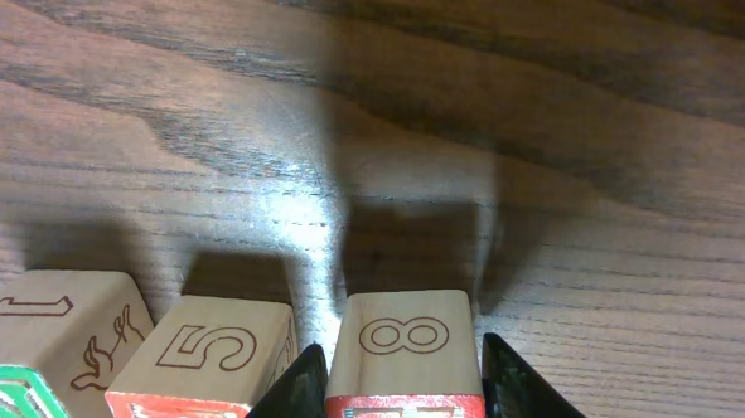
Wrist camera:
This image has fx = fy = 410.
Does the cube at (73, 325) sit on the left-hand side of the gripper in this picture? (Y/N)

Y.

